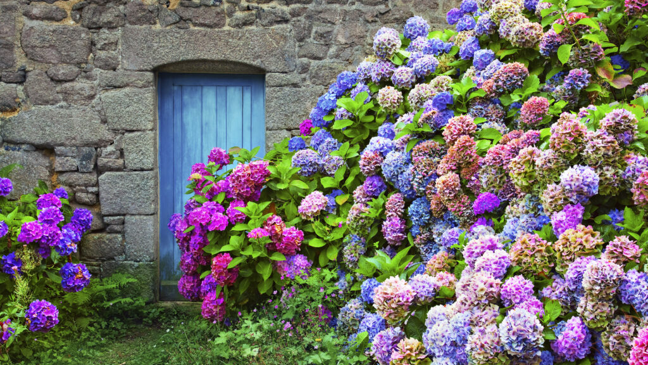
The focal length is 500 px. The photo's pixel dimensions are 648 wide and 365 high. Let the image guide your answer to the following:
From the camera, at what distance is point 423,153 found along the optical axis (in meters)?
2.77

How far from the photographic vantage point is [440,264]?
243 cm

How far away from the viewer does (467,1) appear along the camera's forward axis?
3.46 m

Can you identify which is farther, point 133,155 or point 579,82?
point 133,155

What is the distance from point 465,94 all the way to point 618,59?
78cm

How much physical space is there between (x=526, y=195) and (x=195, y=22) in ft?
10.4

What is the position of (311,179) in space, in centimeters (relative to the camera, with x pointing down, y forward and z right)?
(-2, 347, -9)

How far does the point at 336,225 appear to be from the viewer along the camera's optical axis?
126 inches

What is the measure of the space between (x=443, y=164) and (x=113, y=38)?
10.1 feet

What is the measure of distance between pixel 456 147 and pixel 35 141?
3558 millimetres

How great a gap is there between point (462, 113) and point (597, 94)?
0.69 m

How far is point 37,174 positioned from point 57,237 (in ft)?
3.45

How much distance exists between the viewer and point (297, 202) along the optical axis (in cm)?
343

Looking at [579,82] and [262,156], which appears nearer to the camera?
[579,82]

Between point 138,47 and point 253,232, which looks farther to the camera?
point 138,47

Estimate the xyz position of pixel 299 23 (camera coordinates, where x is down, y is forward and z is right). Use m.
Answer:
(-1.37, 4.33, -0.21)

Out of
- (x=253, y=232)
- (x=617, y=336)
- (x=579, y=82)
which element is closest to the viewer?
(x=617, y=336)

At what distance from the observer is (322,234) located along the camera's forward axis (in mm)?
3191

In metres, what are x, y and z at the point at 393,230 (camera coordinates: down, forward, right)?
(0.27, 2.85, 0.40)

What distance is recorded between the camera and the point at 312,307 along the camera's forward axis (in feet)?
9.61

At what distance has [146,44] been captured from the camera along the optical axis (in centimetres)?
422

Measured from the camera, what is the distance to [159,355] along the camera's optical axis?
10.6 ft

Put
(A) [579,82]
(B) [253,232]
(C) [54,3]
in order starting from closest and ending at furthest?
1. (A) [579,82]
2. (B) [253,232]
3. (C) [54,3]
